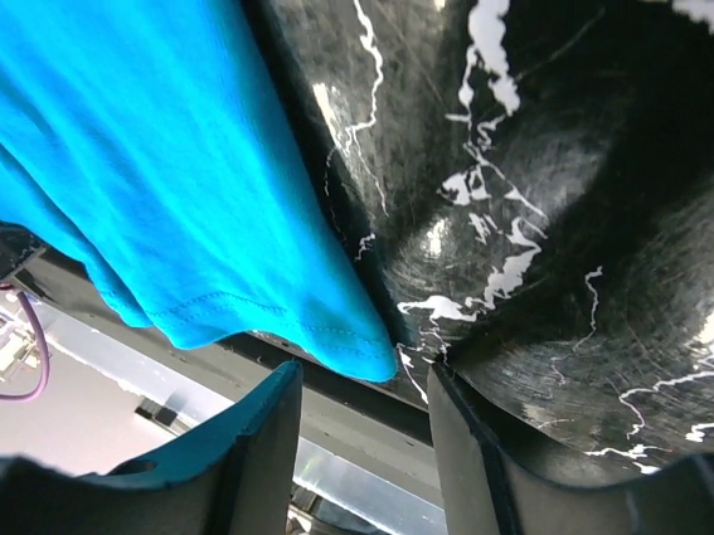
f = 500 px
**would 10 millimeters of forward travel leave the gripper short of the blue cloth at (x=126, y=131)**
Yes.

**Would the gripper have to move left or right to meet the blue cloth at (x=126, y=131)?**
Left.

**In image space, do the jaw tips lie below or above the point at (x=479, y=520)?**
Above.

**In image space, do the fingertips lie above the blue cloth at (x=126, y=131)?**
No.

